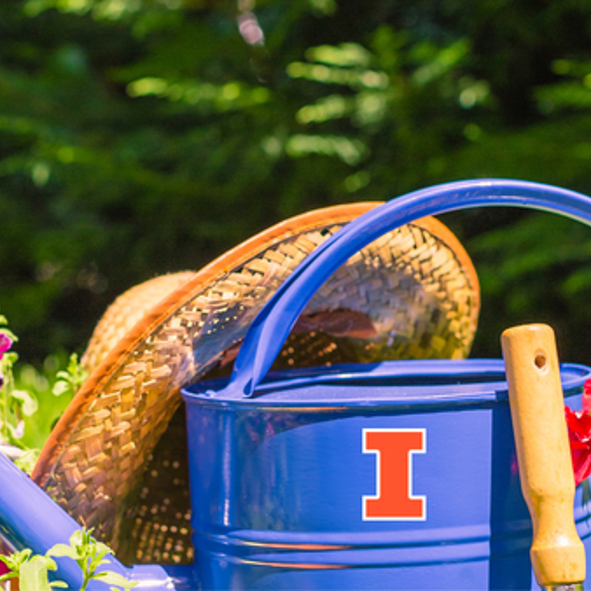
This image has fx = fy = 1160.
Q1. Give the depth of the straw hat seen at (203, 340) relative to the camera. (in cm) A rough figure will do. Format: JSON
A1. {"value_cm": 70}

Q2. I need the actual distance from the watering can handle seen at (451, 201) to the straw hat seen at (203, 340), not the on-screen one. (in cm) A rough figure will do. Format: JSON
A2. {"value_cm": 17}

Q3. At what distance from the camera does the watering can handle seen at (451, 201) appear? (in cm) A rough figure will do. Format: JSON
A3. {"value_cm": 65}

